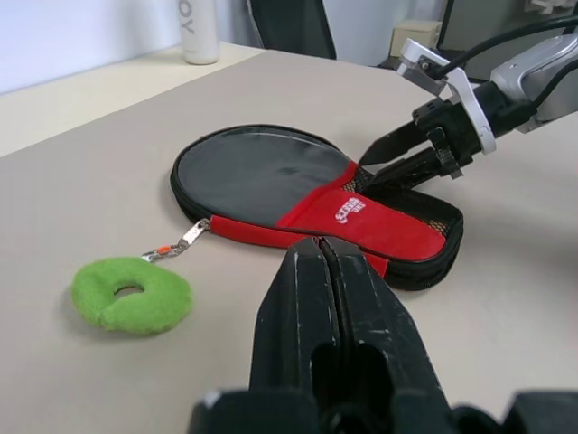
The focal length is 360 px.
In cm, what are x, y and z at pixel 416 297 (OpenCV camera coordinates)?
(9.0, 5.7, 25.3)

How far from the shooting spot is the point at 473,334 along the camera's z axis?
0.23m

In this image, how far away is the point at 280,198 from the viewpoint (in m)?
0.32

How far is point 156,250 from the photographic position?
10.63 inches

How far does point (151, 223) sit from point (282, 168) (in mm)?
137

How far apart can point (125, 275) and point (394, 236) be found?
0.634ft

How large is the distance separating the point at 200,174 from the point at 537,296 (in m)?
0.30

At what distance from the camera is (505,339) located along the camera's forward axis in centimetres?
22.9

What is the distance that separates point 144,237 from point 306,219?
135 millimetres

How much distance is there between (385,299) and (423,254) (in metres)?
0.20

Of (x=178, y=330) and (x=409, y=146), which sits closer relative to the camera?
(x=178, y=330)

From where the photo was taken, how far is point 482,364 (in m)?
0.22

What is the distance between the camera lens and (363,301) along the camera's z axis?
2.60 inches

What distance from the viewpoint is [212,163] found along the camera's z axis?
362mm

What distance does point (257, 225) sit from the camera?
28.5 centimetres

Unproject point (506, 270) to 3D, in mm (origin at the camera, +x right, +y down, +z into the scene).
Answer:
(170, 41, 277)

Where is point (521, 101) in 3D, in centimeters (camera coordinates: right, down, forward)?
(18.0, -9.1, 27.3)

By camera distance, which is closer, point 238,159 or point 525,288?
point 525,288

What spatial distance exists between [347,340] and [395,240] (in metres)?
0.22

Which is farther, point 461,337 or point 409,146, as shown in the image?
point 409,146

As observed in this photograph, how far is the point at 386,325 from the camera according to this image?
0.06 metres
